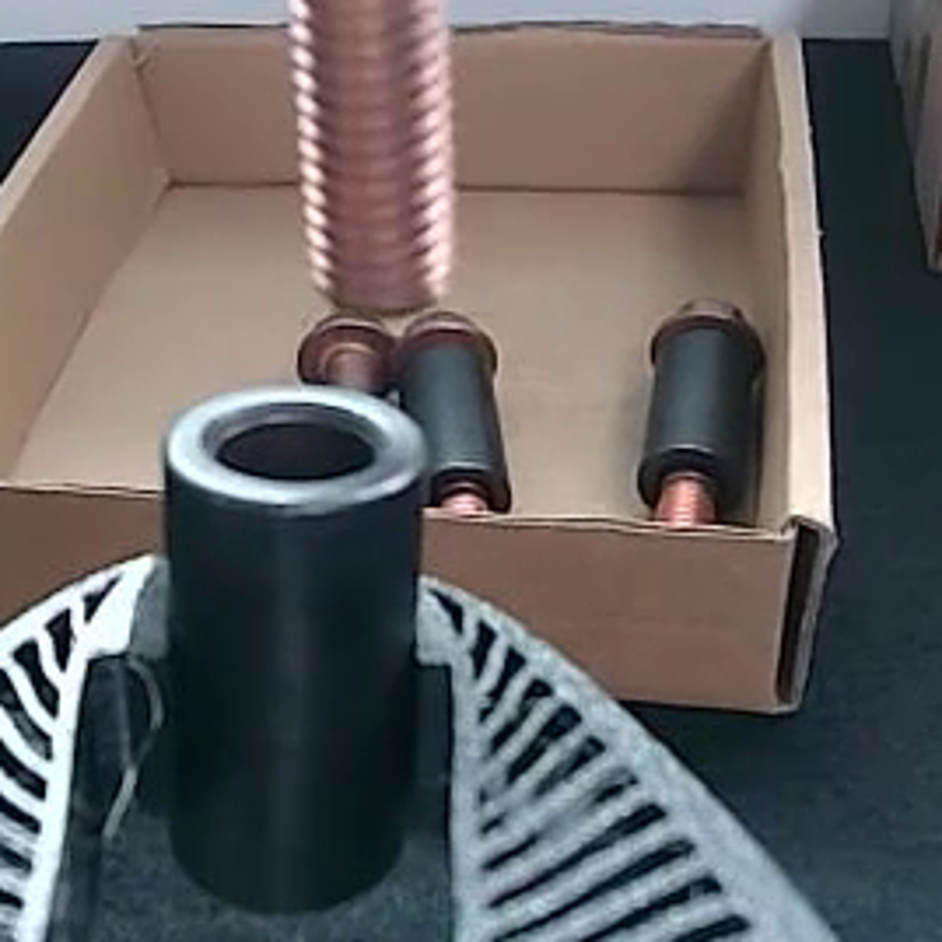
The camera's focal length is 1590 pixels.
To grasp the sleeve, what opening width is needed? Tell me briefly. Somewhere near 0.018 m.
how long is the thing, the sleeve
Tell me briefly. That's around 0.040 m.
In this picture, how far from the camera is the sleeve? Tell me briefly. Roughly 0.117 m.
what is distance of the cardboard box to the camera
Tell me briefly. Somewhere near 0.244 m.
